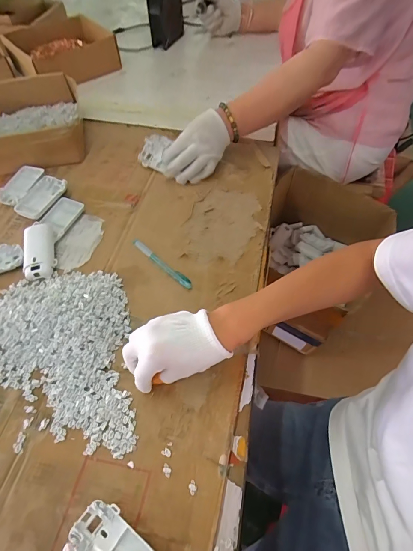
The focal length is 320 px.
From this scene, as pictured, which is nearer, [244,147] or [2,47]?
[244,147]

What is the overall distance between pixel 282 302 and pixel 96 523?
0.307 metres

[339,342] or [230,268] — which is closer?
[230,268]

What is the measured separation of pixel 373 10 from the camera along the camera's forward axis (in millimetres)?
594

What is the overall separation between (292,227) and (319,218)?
0.075 meters

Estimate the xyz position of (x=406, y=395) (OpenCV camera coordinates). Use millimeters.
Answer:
(227, 138, 341)

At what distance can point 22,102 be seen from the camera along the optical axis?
723mm

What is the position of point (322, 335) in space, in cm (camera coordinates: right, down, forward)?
(27.3, 14.7, 73.4)

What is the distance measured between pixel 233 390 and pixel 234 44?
2.866ft

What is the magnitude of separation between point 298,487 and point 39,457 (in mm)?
374

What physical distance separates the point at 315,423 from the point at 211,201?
0.425 m

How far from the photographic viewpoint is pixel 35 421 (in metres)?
0.366

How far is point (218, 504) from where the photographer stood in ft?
1.040

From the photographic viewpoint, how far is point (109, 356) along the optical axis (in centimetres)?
40.8

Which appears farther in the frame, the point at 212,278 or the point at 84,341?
the point at 212,278

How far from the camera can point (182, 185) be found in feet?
2.021

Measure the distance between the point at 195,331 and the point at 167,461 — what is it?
15.3 cm

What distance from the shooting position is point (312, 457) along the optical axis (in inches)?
17.95

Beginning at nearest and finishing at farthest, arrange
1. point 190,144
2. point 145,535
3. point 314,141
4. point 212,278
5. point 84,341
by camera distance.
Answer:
point 145,535, point 84,341, point 212,278, point 190,144, point 314,141

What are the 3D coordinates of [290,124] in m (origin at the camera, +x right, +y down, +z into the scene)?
(0.198, -0.340, 0.797)

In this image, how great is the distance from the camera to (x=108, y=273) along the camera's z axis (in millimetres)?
491

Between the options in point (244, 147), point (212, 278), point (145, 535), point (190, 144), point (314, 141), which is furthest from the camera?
point (314, 141)

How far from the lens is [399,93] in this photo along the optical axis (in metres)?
0.741
